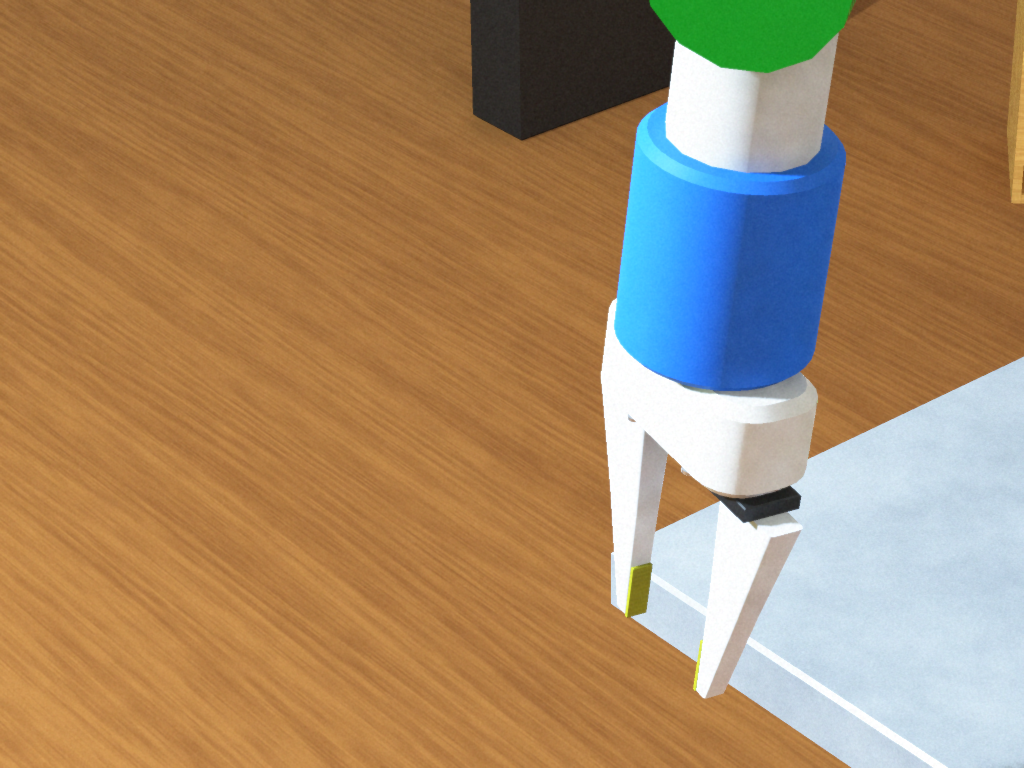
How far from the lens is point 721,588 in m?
0.965

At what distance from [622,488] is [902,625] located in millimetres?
215

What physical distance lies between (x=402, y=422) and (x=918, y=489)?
130.9 centimetres

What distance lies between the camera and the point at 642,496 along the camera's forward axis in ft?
3.292

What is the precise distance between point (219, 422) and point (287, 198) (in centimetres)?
43.1

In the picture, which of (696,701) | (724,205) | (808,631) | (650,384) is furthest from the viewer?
(696,701)

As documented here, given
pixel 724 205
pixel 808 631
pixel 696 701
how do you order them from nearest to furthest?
pixel 724 205
pixel 808 631
pixel 696 701

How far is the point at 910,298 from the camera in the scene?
272.3 cm

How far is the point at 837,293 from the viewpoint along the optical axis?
2733 millimetres

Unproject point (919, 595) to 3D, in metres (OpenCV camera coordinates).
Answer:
(0.168, 0.087, 1.196)

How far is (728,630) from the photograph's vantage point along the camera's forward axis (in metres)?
0.967

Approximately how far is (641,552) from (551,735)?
3.804 ft

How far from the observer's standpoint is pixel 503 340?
8.747 feet

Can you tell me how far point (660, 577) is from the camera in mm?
1210

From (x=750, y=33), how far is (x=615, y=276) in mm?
1917

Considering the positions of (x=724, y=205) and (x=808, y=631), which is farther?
(x=808, y=631)

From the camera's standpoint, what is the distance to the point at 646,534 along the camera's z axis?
101.4 centimetres

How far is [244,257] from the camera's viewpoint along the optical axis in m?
2.812

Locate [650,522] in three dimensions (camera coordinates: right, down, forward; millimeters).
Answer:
(48, 48, 1012)

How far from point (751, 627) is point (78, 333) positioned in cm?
179.1

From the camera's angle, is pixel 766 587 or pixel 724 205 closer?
pixel 724 205

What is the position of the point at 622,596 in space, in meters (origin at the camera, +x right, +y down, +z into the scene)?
(0.039, 0.075, 1.028)
